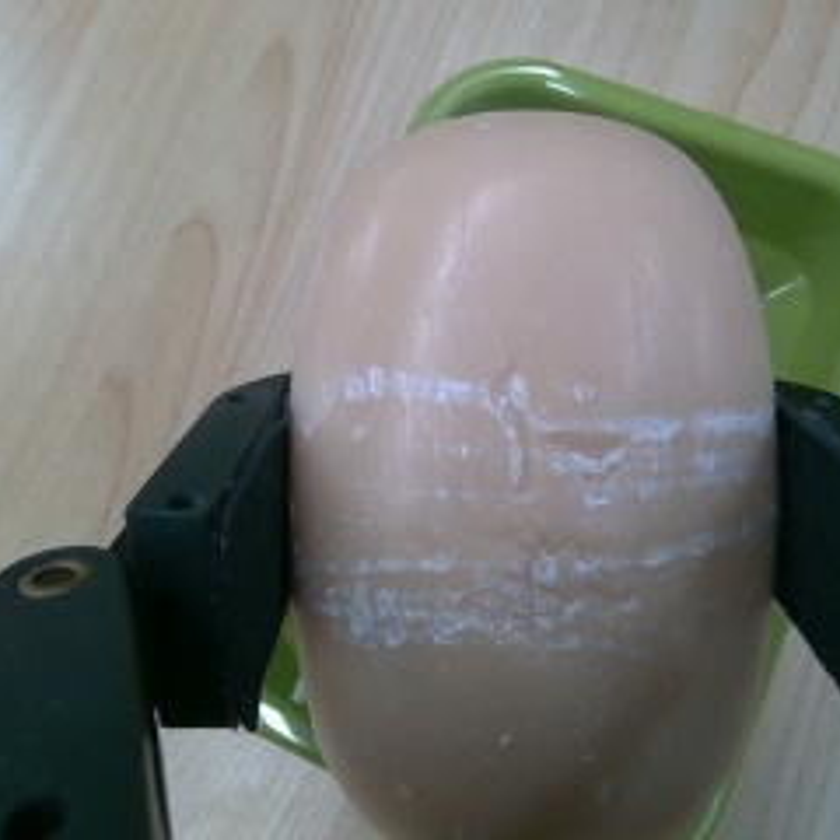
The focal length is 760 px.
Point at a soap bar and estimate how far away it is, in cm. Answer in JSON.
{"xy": [530, 474], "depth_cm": 7.0}
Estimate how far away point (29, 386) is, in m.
0.177
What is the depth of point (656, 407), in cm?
7.2
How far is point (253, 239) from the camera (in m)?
0.179
